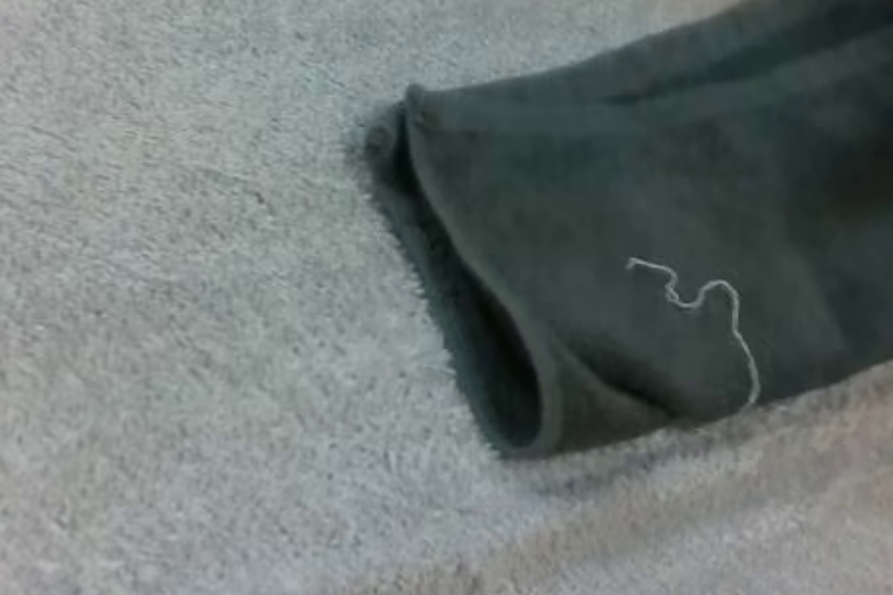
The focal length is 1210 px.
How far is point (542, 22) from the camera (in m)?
0.42
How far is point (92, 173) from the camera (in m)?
0.31
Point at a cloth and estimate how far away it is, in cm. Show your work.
Location: (794, 149)
Opposite edges: (710, 19), (842, 377)
Span in the image = sqrt((842 - 710)^2 + (377 - 19)^2) = 382 px
True span: about 13.9 cm
Distance from the camera = focal length * true span / span in the image = 1210 * 13.9 / 382 = 44.0 cm
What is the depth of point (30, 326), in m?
0.29
